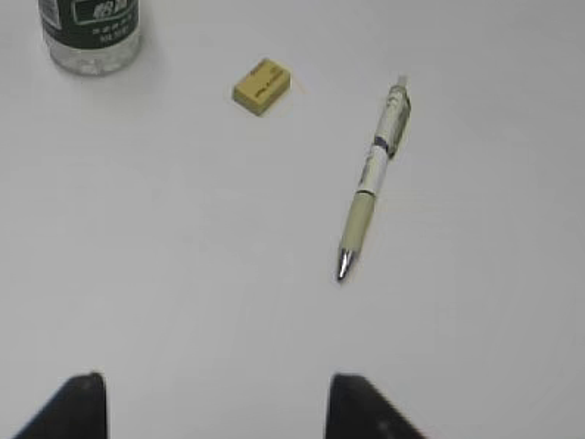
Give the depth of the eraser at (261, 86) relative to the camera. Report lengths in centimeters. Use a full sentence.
The eraser at (261, 86) has a depth from the camera of 43 cm.

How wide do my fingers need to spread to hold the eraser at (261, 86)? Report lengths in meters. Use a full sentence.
Width-wise, the eraser at (261, 86) comes in at 0.02 m.

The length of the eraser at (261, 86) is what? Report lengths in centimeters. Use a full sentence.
From one end to the other, the eraser at (261, 86) is roughly 4 cm.

